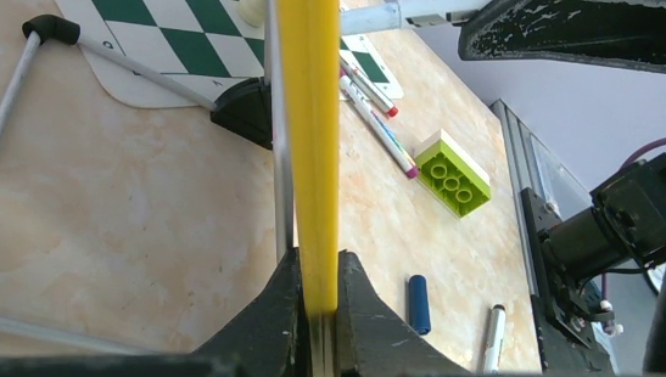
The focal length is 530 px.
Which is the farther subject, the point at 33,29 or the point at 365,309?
the point at 33,29

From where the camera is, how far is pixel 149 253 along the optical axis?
0.713 ft

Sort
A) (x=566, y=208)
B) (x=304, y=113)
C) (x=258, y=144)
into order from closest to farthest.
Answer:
1. (x=304, y=113)
2. (x=258, y=144)
3. (x=566, y=208)

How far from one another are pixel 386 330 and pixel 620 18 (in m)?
0.145

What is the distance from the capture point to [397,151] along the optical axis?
1.423 ft

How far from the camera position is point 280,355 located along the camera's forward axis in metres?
0.079

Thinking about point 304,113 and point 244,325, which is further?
point 244,325

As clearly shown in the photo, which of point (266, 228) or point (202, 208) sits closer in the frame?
point (202, 208)

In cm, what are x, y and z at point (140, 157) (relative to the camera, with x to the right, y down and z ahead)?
(-9.0, -1.4, 24.3)

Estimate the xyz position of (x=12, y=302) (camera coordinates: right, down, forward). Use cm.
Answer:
(-10.6, 3.8, 16.9)

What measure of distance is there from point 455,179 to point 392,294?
0.153 metres

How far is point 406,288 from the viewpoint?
34.2 centimetres

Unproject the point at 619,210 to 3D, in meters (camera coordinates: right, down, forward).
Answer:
(0.258, 0.021, 0.478)

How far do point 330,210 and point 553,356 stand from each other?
0.418 metres

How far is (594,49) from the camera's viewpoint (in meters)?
0.183

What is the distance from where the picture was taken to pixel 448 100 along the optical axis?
0.633 meters

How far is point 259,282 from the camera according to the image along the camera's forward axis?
0.827 ft

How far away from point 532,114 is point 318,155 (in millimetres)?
793

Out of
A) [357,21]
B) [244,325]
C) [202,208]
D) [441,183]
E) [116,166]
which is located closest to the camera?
[244,325]

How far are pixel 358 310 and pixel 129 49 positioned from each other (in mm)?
234

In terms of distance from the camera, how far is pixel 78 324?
180mm

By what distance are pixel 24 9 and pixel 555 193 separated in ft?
2.165

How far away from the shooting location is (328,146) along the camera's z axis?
7.1 cm
